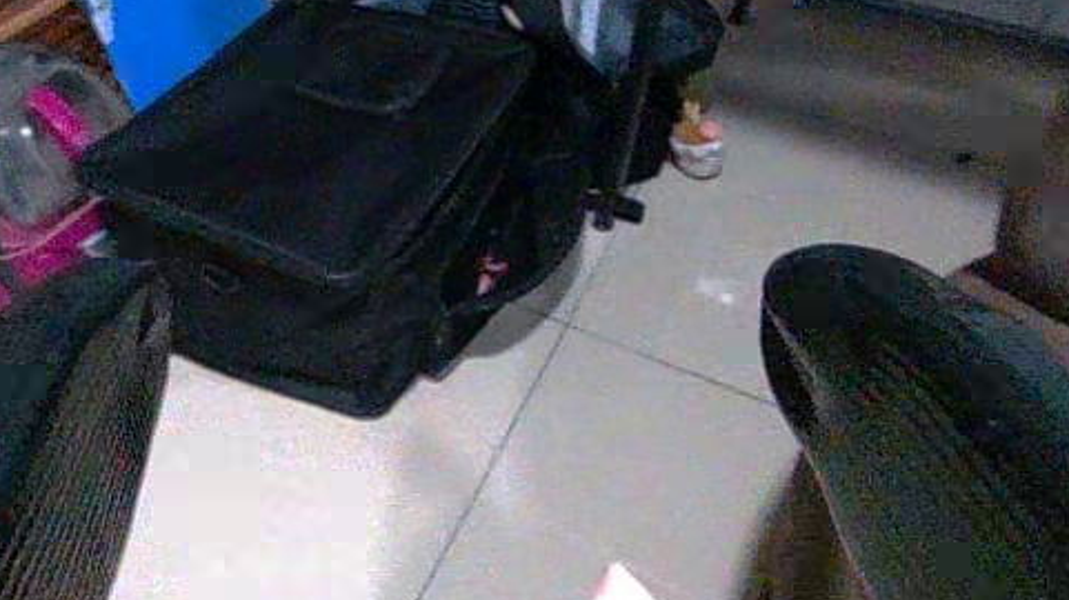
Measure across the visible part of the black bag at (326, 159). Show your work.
True span ~ 47.6 cm
Edges: (234, 40), (467, 341)
Apparent span = sqrt((467 - 234)**2 + (341 - 40)**2) = 381 px
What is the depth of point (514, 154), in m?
1.068
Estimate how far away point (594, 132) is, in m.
1.137
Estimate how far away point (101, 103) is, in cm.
102.5
